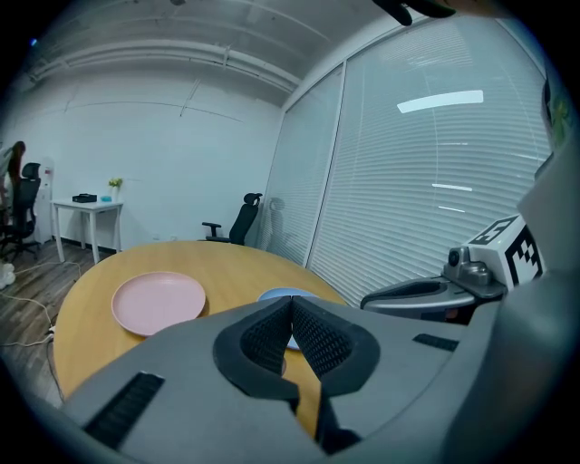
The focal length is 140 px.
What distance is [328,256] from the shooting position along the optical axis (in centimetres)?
75.7

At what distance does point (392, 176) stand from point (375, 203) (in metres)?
0.142

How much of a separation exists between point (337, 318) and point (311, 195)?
94.9 centimetres

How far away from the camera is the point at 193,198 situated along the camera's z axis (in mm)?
1623

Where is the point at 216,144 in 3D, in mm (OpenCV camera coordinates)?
(-1052, -1197, 1607)

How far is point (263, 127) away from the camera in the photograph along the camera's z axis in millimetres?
1842

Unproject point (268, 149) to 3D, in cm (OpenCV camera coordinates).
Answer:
(-35.2, -126.0, 195.1)

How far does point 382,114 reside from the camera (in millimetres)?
511

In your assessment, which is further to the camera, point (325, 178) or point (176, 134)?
point (176, 134)

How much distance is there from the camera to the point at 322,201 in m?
0.835

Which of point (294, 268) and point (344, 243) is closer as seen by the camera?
point (344, 243)

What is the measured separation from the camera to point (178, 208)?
1548 mm

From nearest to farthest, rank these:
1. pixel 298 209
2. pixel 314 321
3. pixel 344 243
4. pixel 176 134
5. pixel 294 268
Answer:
pixel 314 321 < pixel 344 243 < pixel 294 268 < pixel 298 209 < pixel 176 134

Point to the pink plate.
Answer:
(159, 302)

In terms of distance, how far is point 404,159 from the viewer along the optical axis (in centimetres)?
44.2

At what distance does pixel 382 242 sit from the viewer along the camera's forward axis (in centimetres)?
50.7

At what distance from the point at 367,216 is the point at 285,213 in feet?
2.628

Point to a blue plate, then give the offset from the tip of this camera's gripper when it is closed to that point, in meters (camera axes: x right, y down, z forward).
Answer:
(272,294), offset (-0.076, 0.176, 0.351)

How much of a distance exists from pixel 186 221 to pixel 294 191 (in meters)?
1.554
